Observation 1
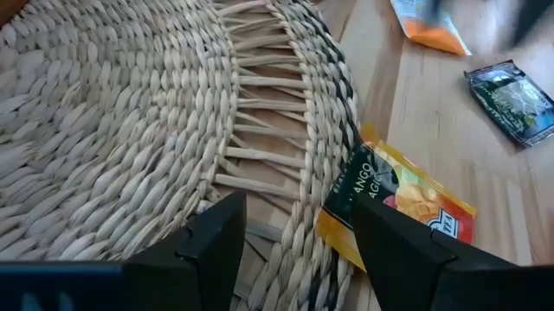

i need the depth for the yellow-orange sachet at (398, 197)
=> 0.130 metres or so.
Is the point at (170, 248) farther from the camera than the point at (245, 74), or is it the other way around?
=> The point at (245, 74) is further.
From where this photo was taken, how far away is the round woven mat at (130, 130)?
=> The round woven mat at (130, 130) sits about 0.114 metres away.
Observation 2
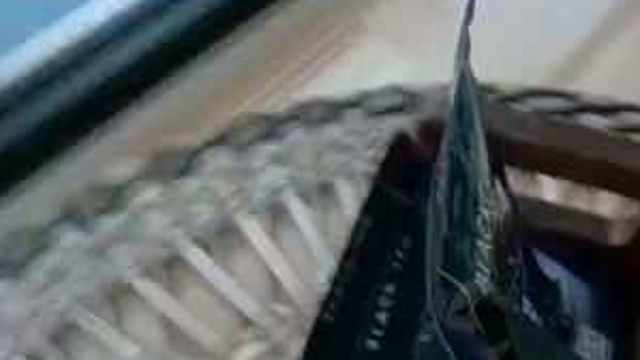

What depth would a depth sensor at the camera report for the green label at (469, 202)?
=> Estimated at 0.104 metres.
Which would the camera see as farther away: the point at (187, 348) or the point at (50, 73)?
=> The point at (50, 73) is further.
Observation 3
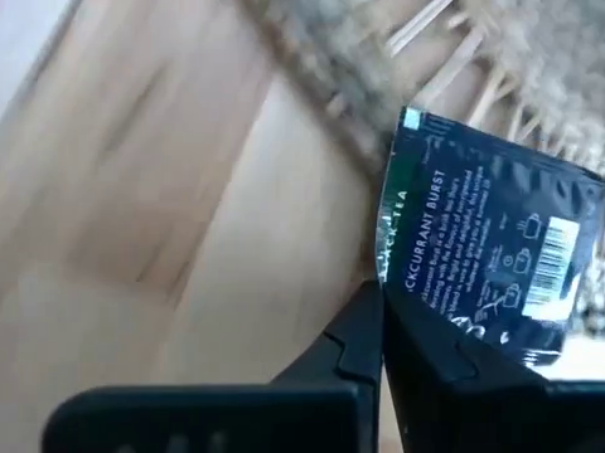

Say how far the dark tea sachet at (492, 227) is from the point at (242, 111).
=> About 0.069 metres, straight-line.
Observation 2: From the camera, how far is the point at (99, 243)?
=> Roughly 0.211 metres.
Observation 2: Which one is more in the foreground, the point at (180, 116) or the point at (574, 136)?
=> The point at (574, 136) is nearer the lens.
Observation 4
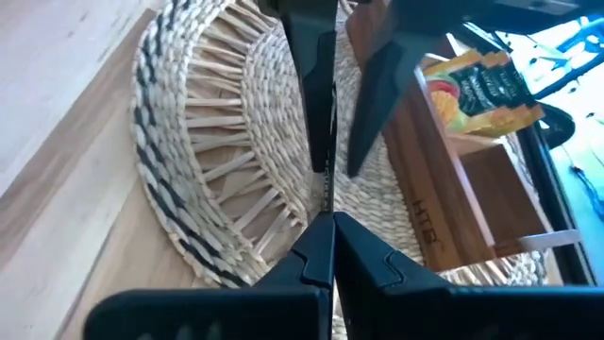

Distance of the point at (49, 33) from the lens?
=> Around 0.168 metres.
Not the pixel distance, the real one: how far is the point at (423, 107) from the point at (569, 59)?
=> Just about 3.885 metres.
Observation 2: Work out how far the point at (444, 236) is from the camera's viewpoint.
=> The depth is 0.102 metres.
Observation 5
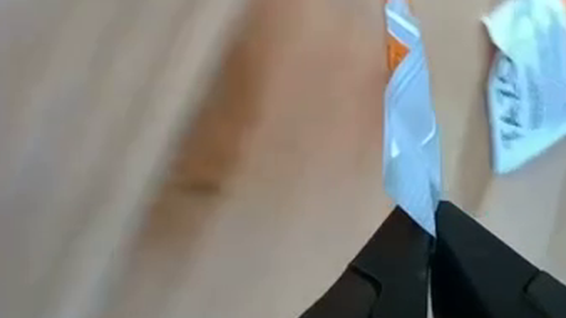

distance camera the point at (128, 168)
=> 0.115 metres.
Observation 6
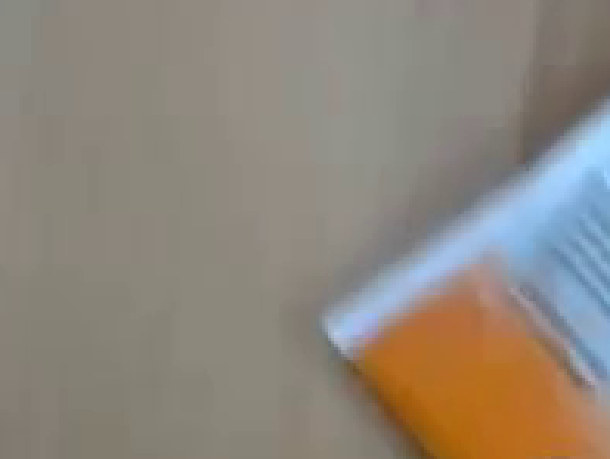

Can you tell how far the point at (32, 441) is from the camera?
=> Around 0.137 metres.
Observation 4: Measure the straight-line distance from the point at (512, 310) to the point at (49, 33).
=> I get 0.232 metres.
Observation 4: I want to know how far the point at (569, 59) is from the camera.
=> The camera is 2.990 metres from the point at (569, 59).
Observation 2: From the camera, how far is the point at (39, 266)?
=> It's about 0.208 metres away.
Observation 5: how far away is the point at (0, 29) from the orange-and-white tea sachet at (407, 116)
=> About 0.070 metres apart.
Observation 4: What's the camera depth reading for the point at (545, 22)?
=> Roughly 0.139 metres from the viewpoint.
